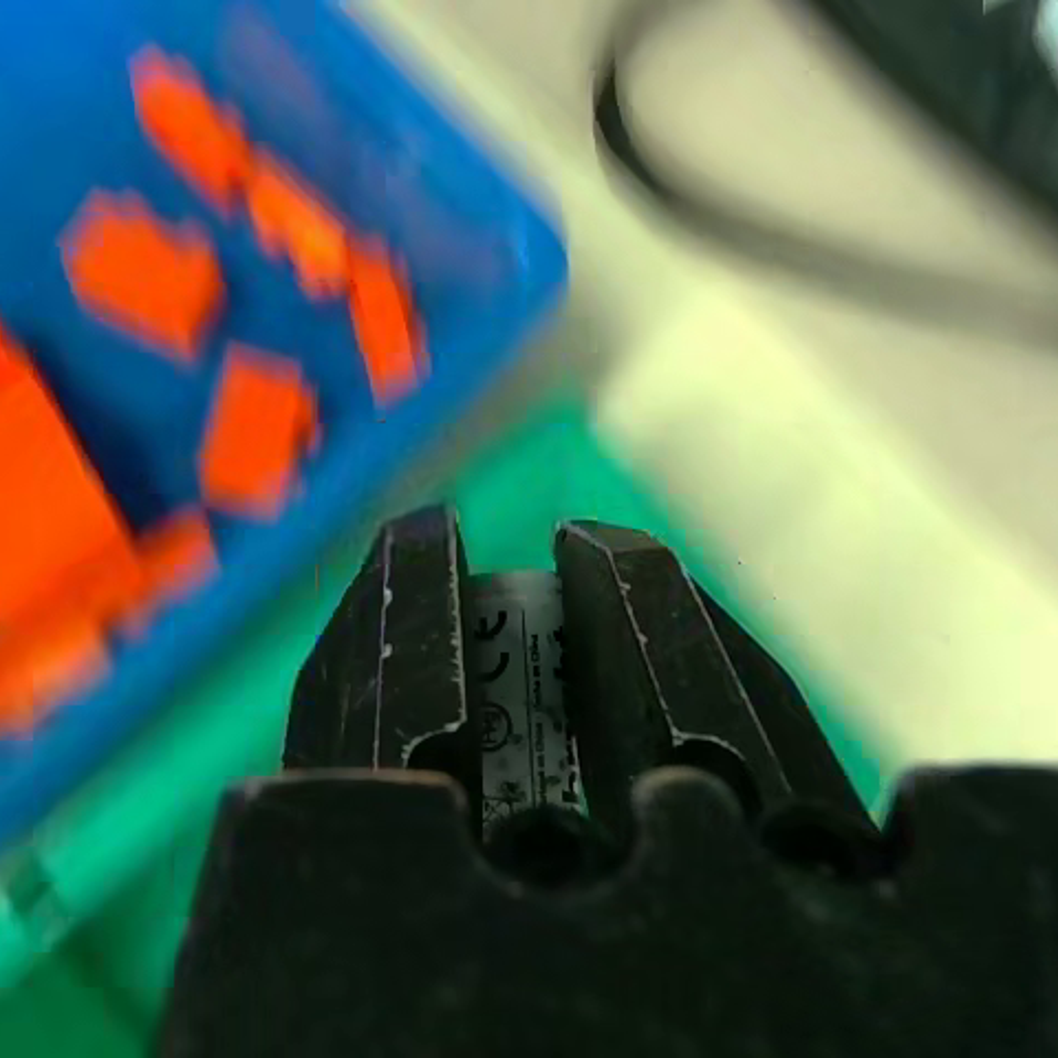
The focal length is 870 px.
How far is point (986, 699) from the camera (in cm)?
24.5
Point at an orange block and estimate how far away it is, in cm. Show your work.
Location: (144, 274)
Opposite edges: (67, 231), (219, 307)
Apparent span = √((219 − 67)² + (307 − 231)²) = 170 px
Actual span ≈ 4.2 cm
Distance from the camera = focal length × actual span / apparent span = 870 × 4.2 / 170 = 21.5 cm
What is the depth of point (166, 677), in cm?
15.1
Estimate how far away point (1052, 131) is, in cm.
25.8
